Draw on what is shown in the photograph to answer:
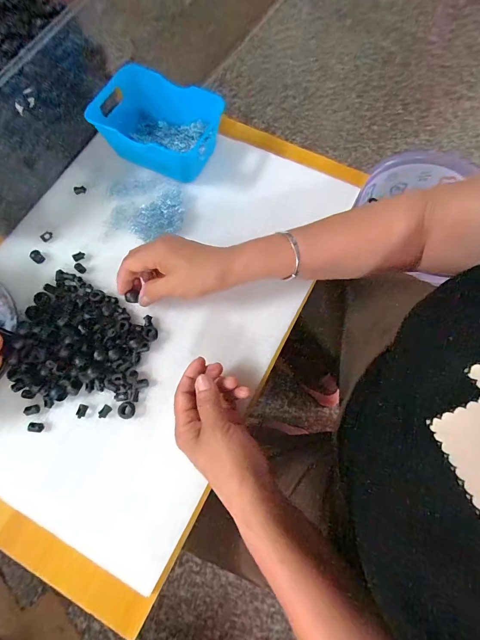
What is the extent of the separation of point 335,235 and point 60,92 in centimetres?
36.9

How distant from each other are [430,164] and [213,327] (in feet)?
2.108

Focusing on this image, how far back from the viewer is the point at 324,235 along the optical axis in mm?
360

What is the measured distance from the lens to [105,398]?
14.45 inches

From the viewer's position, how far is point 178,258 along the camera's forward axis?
13.47 inches

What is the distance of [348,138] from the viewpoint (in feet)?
3.788

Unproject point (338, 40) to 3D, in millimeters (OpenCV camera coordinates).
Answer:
(341, -966, 1151)

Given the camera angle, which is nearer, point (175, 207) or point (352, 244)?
point (352, 244)

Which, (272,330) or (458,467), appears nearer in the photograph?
(458,467)

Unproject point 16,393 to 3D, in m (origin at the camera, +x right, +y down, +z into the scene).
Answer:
(-0.246, 0.080, 0.365)

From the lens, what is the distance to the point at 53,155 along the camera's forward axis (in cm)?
42.8

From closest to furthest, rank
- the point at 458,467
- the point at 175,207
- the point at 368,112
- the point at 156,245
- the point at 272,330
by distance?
the point at 458,467 < the point at 156,245 < the point at 272,330 < the point at 175,207 < the point at 368,112

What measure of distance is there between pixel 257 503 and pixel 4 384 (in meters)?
0.301

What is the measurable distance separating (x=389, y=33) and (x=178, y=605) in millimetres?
1876

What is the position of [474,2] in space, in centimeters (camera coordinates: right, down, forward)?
(89.5, -121.1, 127.0)

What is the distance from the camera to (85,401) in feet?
1.201

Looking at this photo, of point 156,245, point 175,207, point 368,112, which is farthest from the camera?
point 368,112

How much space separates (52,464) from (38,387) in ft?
0.270

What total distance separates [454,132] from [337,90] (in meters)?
0.413

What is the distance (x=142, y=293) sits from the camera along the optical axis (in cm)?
36.8

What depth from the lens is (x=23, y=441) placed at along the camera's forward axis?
351 millimetres

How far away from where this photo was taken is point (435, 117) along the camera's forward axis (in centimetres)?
112.4

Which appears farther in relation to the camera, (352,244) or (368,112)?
(368,112)
